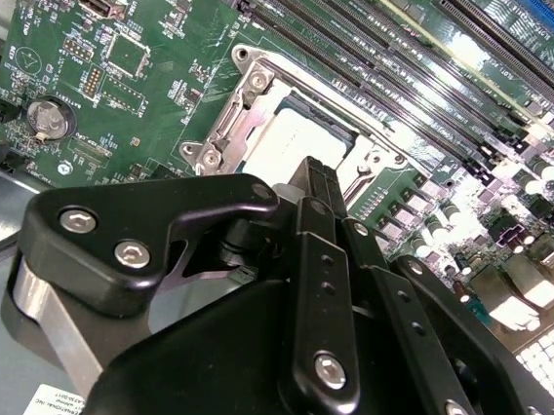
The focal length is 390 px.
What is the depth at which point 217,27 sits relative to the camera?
0.173 metres

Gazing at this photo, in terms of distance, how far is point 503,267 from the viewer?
0.226 m

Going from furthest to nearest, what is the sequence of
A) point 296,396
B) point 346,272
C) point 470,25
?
point 470,25, point 346,272, point 296,396

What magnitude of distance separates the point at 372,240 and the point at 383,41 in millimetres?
97

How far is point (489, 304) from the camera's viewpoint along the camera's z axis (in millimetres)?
215

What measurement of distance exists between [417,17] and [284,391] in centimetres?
16.4

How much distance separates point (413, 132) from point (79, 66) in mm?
165

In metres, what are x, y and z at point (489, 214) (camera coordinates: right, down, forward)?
(0.118, 0.004, 0.213)

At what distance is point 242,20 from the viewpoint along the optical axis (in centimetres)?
17.0

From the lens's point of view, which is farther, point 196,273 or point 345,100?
point 345,100

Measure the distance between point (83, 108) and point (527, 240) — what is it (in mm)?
243

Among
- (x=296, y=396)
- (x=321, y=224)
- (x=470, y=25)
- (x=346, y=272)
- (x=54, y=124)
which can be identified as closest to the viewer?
(x=296, y=396)

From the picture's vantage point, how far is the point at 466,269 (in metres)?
0.217

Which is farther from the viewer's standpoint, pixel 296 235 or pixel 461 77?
pixel 461 77

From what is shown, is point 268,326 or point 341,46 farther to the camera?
point 341,46

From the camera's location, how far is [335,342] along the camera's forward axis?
70mm

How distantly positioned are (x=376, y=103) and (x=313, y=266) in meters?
0.121

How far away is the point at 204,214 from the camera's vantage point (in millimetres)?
96

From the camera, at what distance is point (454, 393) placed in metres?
0.070

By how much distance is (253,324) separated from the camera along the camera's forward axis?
75 millimetres

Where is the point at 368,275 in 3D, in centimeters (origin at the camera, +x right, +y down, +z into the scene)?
(2.4, 1.8, 10.1)

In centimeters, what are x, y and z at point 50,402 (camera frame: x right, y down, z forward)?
(-8.2, 7.1, 13.9)
